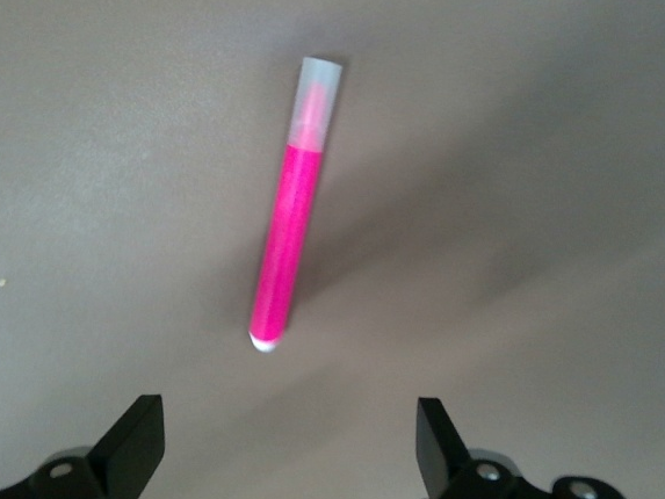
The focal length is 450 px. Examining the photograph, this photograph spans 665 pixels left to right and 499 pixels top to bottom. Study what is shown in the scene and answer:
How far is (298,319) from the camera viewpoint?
0.225 meters

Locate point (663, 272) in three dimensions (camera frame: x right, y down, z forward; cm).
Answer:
(16.4, 1.1, 22.3)

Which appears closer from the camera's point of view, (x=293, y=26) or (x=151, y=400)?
(x=151, y=400)

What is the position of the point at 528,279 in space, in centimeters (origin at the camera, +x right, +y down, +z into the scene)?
(9.6, 1.5, 22.2)

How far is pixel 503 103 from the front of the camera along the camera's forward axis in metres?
0.193

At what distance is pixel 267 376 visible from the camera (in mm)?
235

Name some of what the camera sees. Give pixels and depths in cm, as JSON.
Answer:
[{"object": "pen", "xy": [291, 238], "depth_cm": 20.3}]

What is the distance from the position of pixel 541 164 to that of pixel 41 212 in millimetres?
228

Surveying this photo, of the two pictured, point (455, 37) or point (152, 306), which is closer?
point (455, 37)

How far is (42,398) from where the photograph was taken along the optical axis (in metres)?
0.235

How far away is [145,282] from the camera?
215mm

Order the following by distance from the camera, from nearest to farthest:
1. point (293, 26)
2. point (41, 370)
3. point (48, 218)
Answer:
1. point (293, 26)
2. point (48, 218)
3. point (41, 370)

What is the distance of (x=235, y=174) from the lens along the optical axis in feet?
0.655

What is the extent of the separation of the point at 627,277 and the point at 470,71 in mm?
130

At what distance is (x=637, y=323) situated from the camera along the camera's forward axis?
23.2 centimetres

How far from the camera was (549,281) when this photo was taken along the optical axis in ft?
0.731

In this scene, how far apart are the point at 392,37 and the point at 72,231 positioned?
16.7 cm

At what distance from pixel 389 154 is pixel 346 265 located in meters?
0.055
